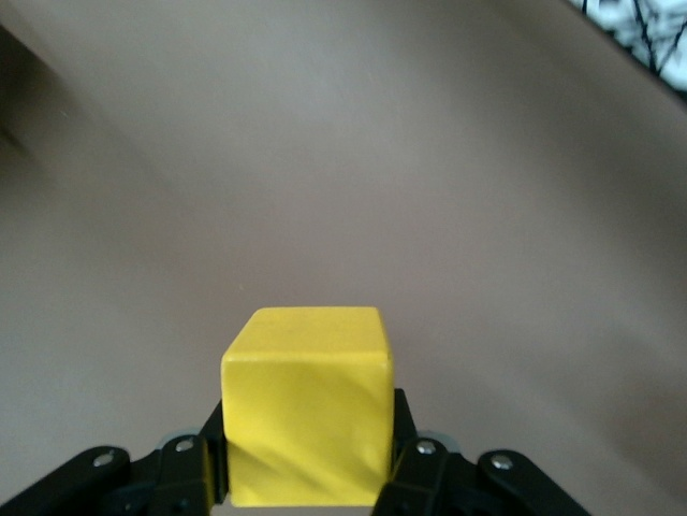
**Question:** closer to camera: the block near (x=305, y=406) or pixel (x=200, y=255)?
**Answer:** The block near (x=305, y=406)

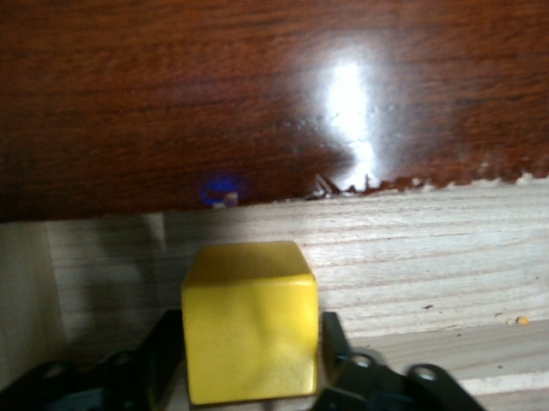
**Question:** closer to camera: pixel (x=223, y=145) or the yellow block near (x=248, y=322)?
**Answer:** Pixel (x=223, y=145)

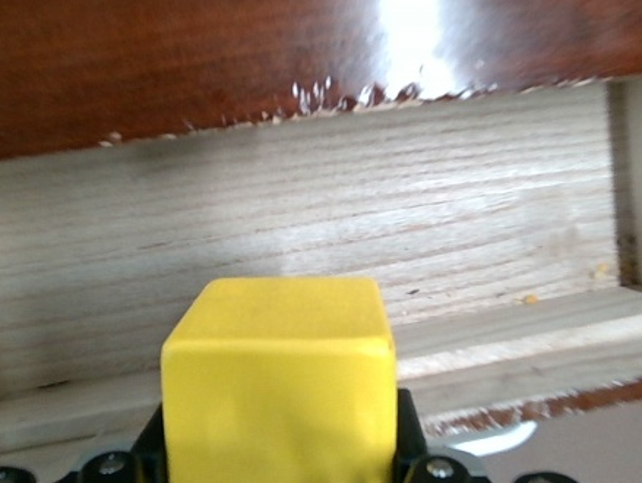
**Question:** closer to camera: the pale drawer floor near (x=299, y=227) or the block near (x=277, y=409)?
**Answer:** The block

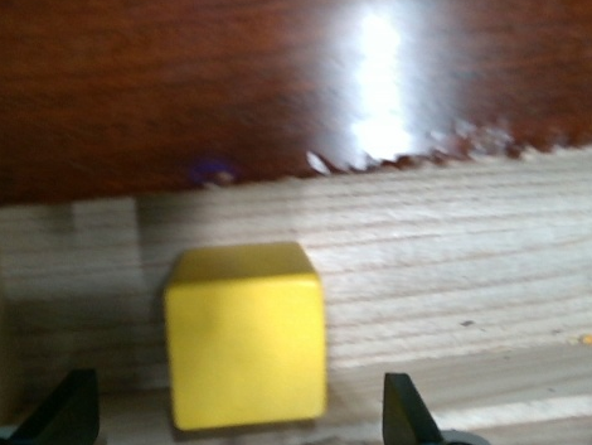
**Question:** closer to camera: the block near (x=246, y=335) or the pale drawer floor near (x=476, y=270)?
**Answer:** The block

